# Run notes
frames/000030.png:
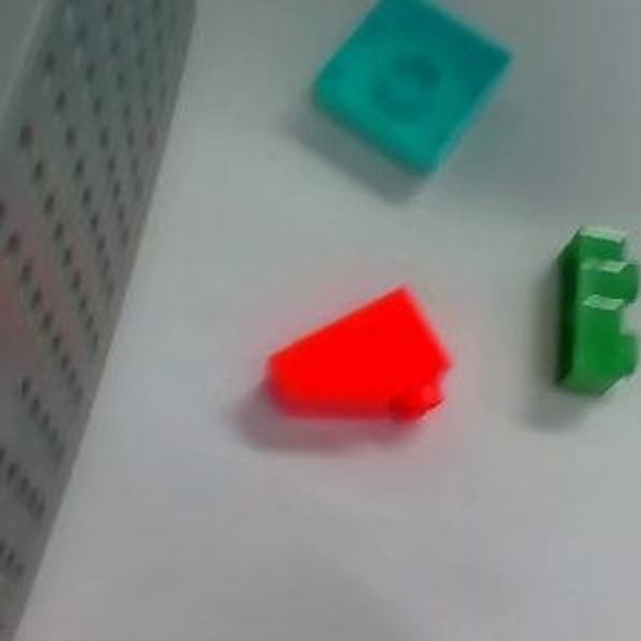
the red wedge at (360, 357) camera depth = 10.0 inches.
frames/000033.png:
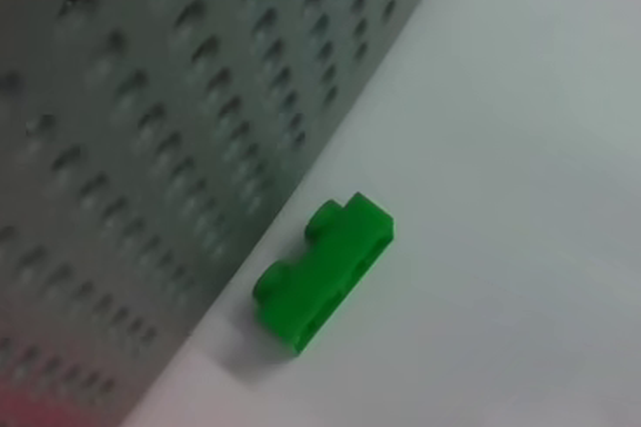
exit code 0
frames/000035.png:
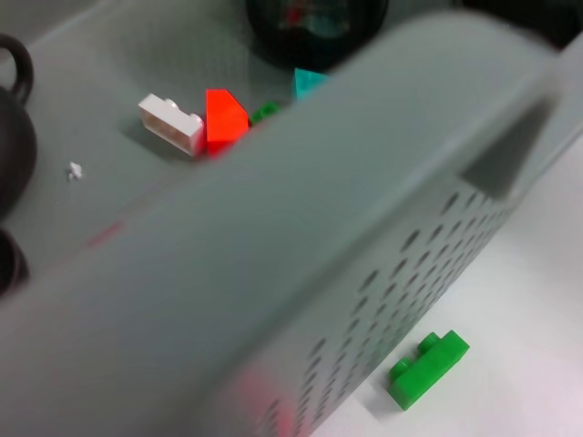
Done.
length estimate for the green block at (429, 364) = 1.4 inches.
